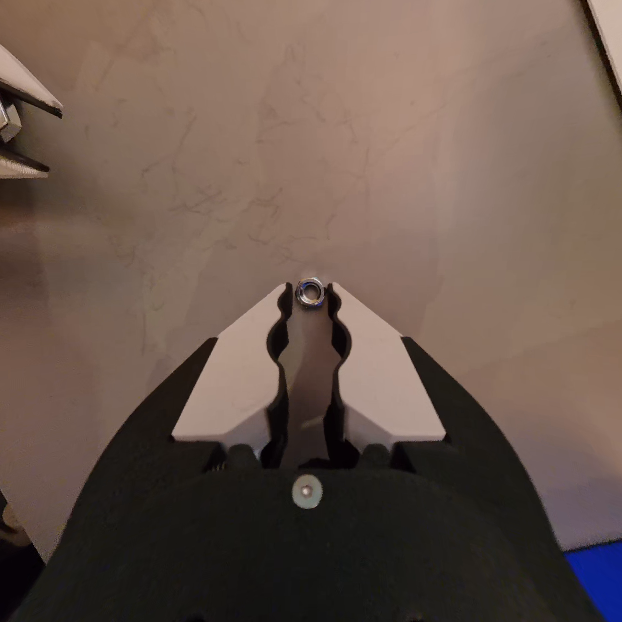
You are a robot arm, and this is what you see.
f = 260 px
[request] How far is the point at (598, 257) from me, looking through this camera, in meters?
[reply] 0.135 meters
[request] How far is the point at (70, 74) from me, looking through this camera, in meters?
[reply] 0.158 meters
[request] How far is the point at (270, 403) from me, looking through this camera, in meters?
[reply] 0.070 meters
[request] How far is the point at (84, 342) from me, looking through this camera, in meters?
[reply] 0.182 meters
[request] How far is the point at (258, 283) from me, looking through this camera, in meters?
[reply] 0.162 meters
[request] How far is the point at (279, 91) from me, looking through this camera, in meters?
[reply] 0.145 meters
